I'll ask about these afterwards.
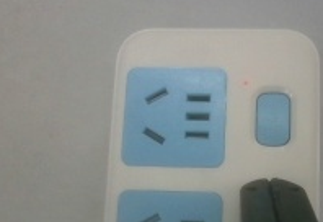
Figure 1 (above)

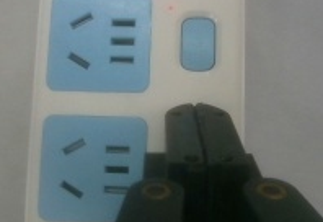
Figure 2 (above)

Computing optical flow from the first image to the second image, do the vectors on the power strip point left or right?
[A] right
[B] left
B
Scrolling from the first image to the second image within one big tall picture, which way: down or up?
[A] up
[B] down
B
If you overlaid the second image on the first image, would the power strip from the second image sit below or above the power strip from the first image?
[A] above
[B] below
A
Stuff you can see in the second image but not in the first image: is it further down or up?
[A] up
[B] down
B
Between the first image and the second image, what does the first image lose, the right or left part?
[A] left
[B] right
B
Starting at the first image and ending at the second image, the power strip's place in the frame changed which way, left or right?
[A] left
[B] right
A
